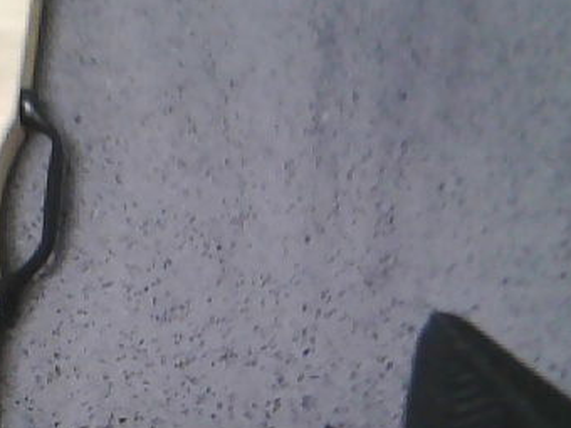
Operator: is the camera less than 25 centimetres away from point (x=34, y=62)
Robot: No.
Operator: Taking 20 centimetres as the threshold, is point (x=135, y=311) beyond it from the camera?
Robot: Yes.
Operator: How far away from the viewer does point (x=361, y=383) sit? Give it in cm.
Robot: 29.8 centimetres.
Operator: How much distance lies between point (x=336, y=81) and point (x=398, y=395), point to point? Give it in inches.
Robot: approx 5.8 inches
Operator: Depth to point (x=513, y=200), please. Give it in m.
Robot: Approximately 0.338 metres.
